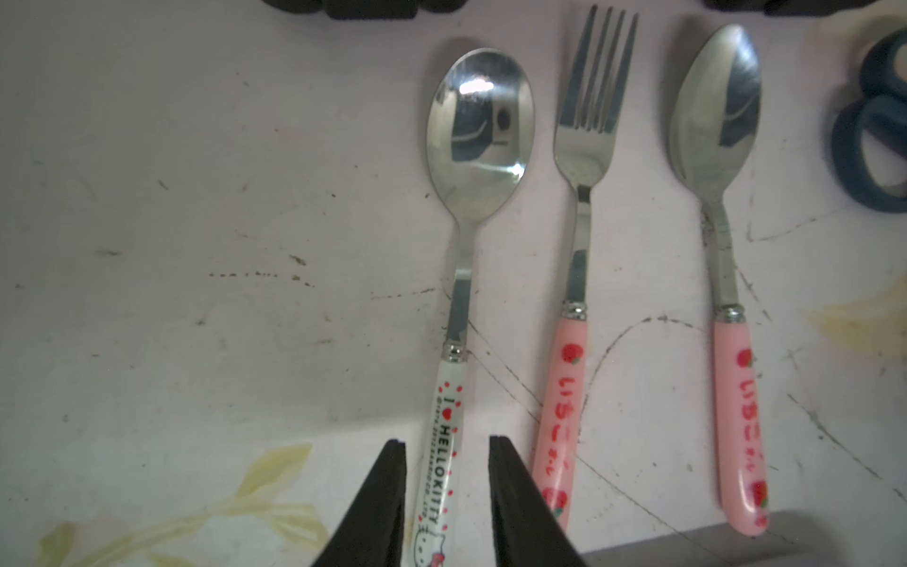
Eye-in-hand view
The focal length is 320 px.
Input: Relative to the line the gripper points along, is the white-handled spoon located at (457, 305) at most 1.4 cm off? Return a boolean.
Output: false
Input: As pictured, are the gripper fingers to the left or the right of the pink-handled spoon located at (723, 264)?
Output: left
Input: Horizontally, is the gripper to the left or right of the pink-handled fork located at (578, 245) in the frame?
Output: left
